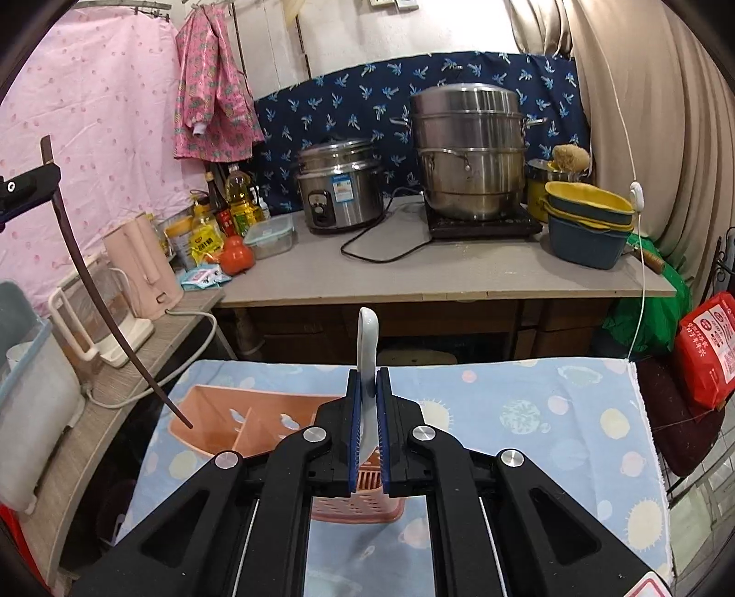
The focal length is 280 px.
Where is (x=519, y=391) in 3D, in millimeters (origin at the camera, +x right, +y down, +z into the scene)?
(191, 106, 318)

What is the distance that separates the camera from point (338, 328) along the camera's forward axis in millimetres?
747

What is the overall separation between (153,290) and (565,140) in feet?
4.003

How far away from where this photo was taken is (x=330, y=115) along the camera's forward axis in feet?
2.671

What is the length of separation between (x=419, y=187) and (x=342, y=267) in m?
0.572

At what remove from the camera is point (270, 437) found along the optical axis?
0.239 metres

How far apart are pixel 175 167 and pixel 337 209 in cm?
67.3

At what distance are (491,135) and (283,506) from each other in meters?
0.650

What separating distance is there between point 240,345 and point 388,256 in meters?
0.508

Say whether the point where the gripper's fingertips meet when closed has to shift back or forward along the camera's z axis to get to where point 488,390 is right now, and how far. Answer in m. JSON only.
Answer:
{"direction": "forward", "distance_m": 0.203}

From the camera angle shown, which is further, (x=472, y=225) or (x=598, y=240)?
(x=472, y=225)

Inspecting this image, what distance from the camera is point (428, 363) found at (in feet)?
3.148

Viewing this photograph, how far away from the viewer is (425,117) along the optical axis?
0.514 m

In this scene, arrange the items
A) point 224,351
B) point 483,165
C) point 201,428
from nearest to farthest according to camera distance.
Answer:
point 201,428
point 483,165
point 224,351

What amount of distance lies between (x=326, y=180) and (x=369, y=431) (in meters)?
0.706

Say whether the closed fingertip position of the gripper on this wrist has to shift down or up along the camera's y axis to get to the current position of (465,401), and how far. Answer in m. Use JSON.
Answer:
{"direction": "down", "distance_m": 0.078}

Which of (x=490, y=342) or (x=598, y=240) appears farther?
(x=490, y=342)

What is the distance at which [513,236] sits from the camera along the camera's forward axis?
0.611m

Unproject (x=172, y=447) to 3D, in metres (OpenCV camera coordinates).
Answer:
(-0.305, 0.215, 0.322)

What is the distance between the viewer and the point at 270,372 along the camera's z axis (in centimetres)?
43.5

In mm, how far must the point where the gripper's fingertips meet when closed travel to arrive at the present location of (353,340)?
641

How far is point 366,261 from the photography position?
62.4 centimetres

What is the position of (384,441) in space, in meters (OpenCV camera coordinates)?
(0.004, 0.037, 0.075)

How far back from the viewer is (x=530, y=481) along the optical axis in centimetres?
4.9

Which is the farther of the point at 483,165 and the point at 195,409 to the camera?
the point at 483,165

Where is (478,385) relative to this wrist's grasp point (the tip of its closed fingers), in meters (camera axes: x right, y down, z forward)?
(0.140, 0.063, 0.212)

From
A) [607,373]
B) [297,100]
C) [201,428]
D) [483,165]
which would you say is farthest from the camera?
[297,100]
